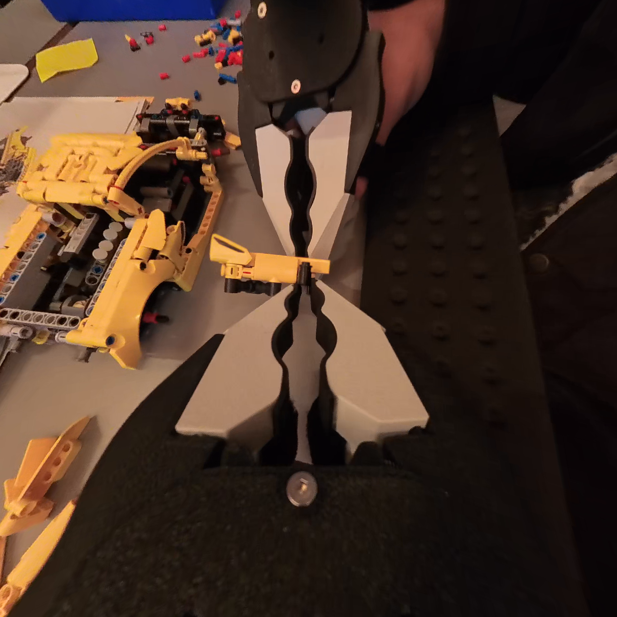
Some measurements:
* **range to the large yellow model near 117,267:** 15.8 centimeters
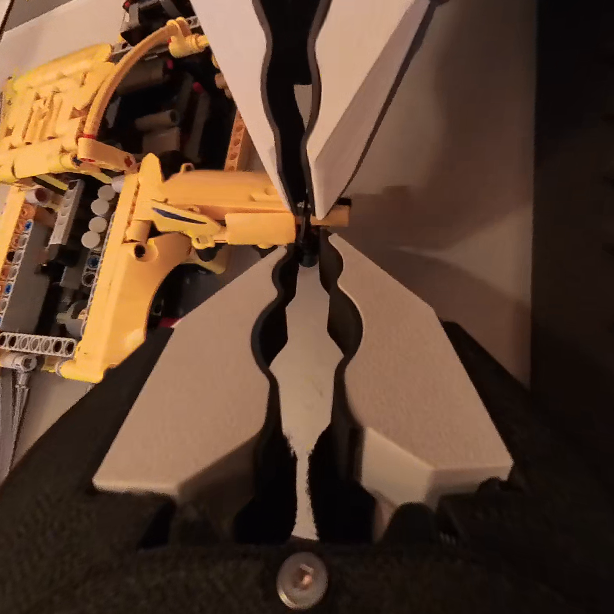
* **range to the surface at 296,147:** 12.2 centimeters
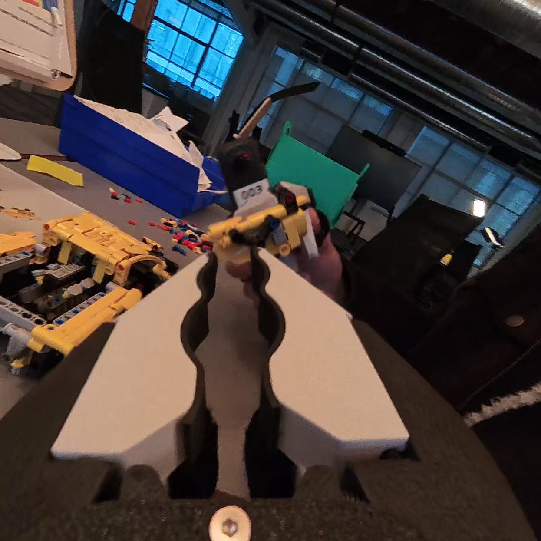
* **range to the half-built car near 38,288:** 22.9 centimeters
